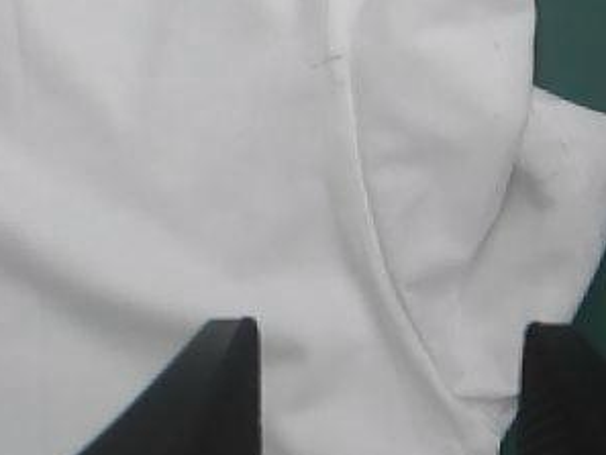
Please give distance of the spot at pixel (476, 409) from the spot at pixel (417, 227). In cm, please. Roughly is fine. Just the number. 6
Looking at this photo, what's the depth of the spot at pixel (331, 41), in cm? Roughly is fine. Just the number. 32
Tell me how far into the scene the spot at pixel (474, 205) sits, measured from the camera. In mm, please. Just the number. 314
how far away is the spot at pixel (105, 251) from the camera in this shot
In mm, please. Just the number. 338
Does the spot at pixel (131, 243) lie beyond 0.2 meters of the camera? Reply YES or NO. YES.
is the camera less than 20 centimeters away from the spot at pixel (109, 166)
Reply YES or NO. NO.
